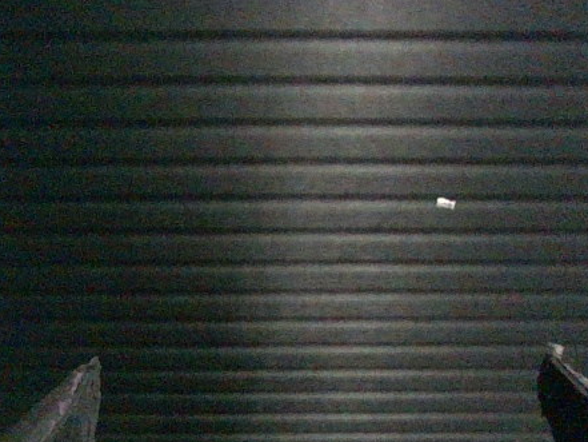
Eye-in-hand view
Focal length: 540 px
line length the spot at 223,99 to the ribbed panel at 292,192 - 6.6 centimetres.
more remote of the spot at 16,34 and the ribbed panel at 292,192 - The ribbed panel at 292,192.
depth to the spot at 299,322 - 35.3 centimetres.
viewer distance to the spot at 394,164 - 31.3 centimetres.
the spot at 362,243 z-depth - 32.9 centimetres.
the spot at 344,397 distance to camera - 38.9 centimetres.
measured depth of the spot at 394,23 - 27.6 centimetres.
